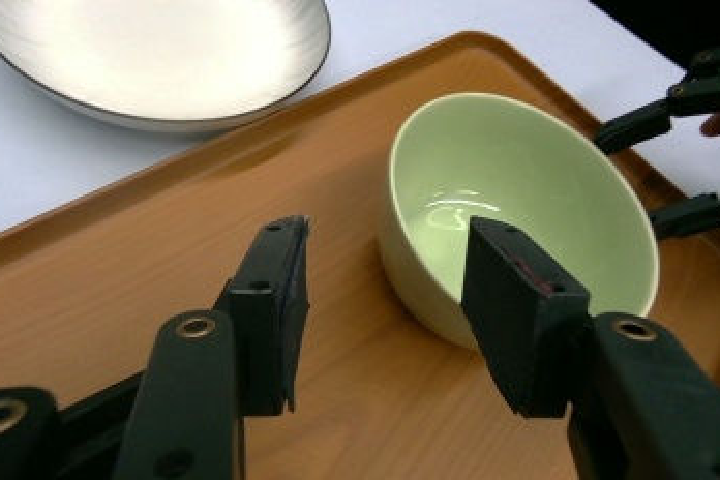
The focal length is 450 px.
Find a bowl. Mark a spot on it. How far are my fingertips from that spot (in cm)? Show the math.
Where the fingertips would meet: at (381, 261), depth ≈ 11.4 cm
Bowl: at (174, 58), depth ≈ 25.8 cm
Forward = object depth - fingertip depth = 25.8 - 11.4 = 14.4 cm
Right of the fingertips ≈ -10.7 cm
Down from the fingertips ≈ -10.7 cm
Distance = sqrt(forward^2 + right^2 + down^2) = sqrt(14.4^2 + (-10.7)^2 + (-10.7)^2) = 20.9 cm
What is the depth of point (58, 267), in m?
0.186
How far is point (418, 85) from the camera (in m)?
0.304
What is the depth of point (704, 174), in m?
0.345
